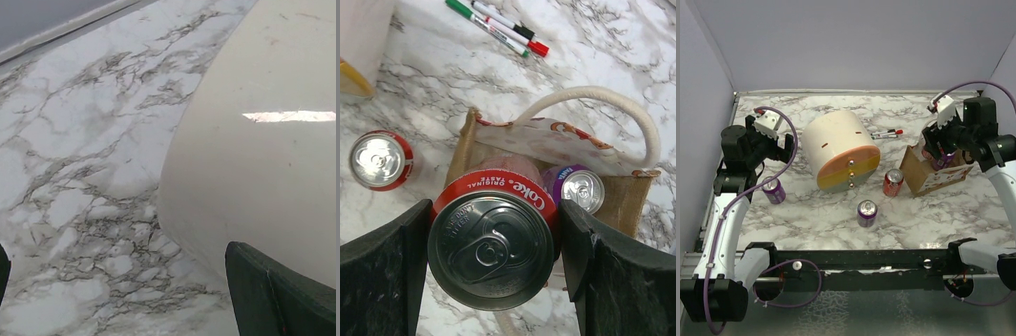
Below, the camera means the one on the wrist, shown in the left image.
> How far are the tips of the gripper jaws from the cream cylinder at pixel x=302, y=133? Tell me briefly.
Estimated at 10.8 cm.
